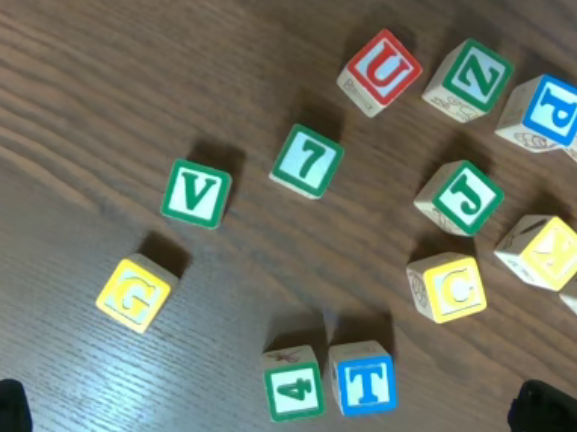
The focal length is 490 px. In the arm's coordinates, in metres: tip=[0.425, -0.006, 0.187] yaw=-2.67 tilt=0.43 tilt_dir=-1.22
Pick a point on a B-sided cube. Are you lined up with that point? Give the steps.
B-sided cube: pixel (378, 74)
Where the gripper would land: (245, 283)
Gap right in the image ≈ 0.068 m
Gap up in the image ≈ 0.113 m
Image right, in the arm's axes = (cos(yaw), sin(yaw)) = (cos(-2.67), sin(-2.67)) = (-0.891, -0.454)
Image up, in the arm's axes = (-sin(yaw), cos(yaw)) = (0.454, -0.891)
Move = gap right × image right + gap up × image up = 0.068 × (-0.891, -0.454) + 0.113 × (0.454, -0.891) = (-0.009, -0.132) m
New position = tip + move = (0.425, -0.006) + (-0.009, -0.132) = (0.416, -0.138) m
Distance to move = √((-0.009)² + (-0.132)²) = 0.132 m
Lined up (within 0.02 m)? 0.132 ≥ 0.02, so no
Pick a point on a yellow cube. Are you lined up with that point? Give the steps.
Yellow cube: pixel (139, 286)
Where the gripper would land: (245, 283)
Gap right in the image ≈ -0.055 m
Gap up in the image ≈ 0.001 m
Image right, in the arm's axes = (cos(yaw), sin(yaw)) = (cos(-2.67), sin(-2.67)) = (-0.891, -0.454)
Image up, in the arm's axes = (-sin(yaw), cos(yaw)) = (0.454, -0.891)
Move = gap right × image right + gap up × image up = -0.055 × (-0.891, -0.454) + 0.001 × (0.454, -0.891) = (0.049, 0.024) m
New position = tip + move = (0.425, -0.006) + (0.049, 0.024) = (0.474, 0.018) m
Distance to move = √(0.049² + 0.024²) = 0.055 m
Lined up (within 0.02 m)? 0.055 ≥ 0.02, so no
